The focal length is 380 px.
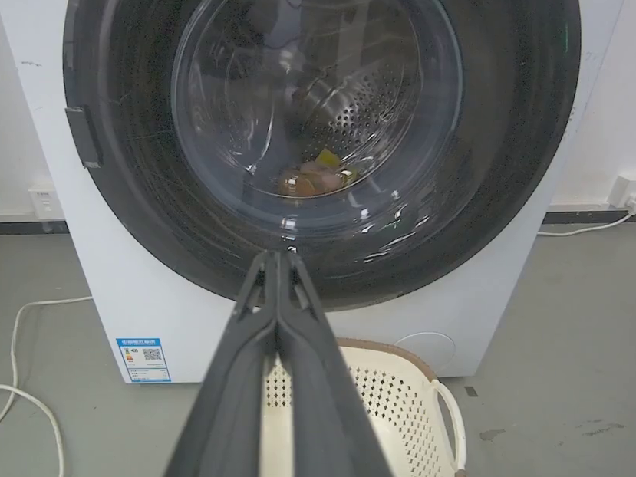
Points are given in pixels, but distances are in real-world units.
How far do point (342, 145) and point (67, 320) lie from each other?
0.71 meters

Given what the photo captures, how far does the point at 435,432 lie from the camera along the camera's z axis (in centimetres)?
48.3

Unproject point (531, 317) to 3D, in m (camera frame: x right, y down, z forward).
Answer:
(0.463, 0.172, 0.849)

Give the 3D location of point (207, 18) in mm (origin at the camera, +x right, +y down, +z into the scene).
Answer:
(-109, -219, 360)

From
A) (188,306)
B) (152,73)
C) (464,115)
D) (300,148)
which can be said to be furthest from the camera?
(188,306)

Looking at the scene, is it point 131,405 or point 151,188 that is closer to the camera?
point 151,188

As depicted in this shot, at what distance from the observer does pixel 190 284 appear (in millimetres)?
507

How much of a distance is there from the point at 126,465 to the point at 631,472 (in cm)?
75.9

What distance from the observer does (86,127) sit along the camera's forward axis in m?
0.35

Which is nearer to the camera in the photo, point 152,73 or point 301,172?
point 152,73

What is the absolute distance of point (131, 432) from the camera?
1.879 feet

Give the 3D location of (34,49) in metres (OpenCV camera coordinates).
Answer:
(-0.277, -0.186, 0.334)

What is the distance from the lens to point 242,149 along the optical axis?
1.479ft

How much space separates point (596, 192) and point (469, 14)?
3.403 feet

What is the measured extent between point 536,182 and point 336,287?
0.25m

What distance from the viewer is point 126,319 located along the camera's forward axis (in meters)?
0.53

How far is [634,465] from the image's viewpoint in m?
0.58

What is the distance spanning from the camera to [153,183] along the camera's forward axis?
39.9 centimetres

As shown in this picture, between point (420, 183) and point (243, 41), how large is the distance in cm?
25.7

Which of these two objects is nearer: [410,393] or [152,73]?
[152,73]

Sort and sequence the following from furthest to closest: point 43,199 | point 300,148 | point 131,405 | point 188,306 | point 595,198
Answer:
point 595,198 > point 43,199 > point 131,405 > point 188,306 > point 300,148

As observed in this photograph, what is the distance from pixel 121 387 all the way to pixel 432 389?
52.3cm

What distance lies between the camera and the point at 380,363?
571 millimetres
